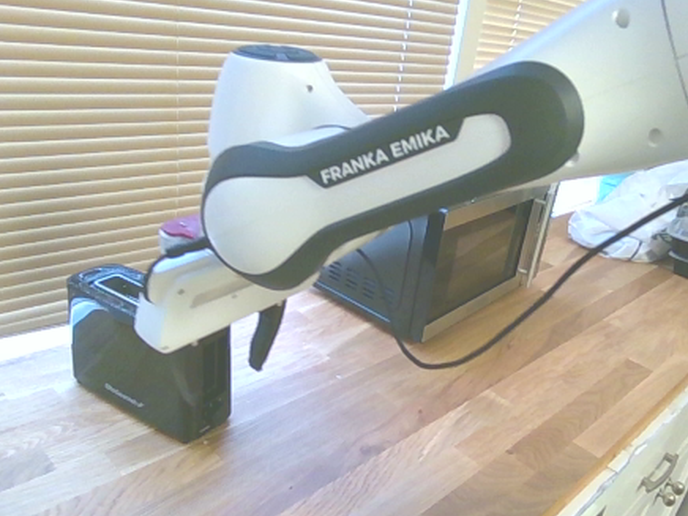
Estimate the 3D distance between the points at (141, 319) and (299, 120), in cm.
21.7
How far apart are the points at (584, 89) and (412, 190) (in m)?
0.106
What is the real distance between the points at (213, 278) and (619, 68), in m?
0.367
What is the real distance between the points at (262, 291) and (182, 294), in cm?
10.0
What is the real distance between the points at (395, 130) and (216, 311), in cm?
29.5
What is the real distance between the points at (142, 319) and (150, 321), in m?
0.011
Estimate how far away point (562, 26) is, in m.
0.342
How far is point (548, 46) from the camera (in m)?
0.335
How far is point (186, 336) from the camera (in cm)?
55.5
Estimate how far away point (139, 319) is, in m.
0.537
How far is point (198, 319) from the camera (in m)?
0.554
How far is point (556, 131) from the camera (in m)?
0.327
